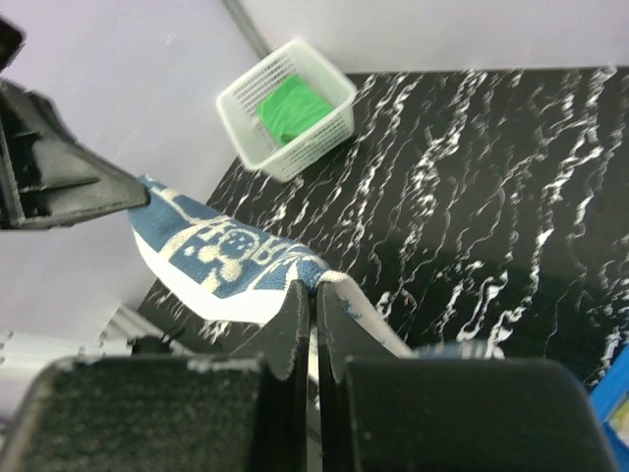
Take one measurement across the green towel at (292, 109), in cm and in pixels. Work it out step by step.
Actual size ≈ 14.5 cm
Edge pixels: (269, 131), (313, 90)
Size in pixels = √((313 − 269)² + (131 − 90)²) = 60 px
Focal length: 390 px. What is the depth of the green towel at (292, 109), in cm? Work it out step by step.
Depth = focal length × actual size ÷ size in pixels = 390 × 14.5 ÷ 60 = 94.2 cm
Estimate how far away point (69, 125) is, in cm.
72.3
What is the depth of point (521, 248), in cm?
55.6
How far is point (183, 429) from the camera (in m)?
0.031
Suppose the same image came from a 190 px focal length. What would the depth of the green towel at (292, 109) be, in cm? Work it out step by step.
Depth = focal length × actual size ÷ size in pixels = 190 × 14.5 ÷ 60 = 45.9 cm
